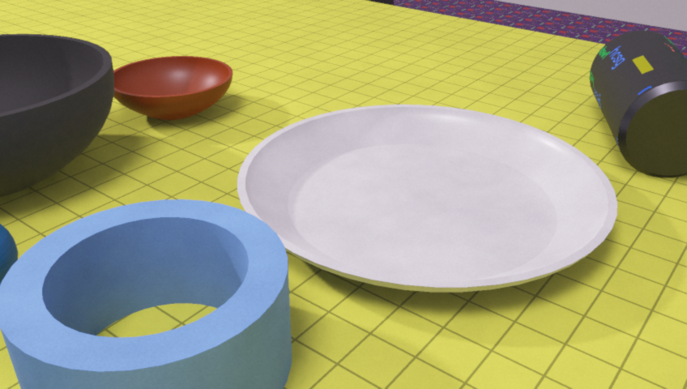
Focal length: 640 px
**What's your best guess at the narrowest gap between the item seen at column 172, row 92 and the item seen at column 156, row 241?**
17.9 centimetres

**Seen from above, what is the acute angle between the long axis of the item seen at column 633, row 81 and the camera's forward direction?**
10 degrees

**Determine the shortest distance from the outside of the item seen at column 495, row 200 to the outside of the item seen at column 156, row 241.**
1.8 centimetres

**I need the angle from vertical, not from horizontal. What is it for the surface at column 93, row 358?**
90 degrees

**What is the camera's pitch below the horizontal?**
30 degrees

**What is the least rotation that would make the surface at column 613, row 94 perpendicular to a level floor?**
16 degrees

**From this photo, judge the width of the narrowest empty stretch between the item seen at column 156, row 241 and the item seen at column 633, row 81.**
25.0 centimetres

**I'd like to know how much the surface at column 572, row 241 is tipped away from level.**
34 degrees

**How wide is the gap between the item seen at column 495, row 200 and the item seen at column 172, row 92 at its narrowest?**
7.5 centimetres

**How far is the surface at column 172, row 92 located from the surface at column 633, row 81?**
34.7 centimetres

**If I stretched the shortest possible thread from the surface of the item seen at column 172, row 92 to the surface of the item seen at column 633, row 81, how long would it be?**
27.3 centimetres

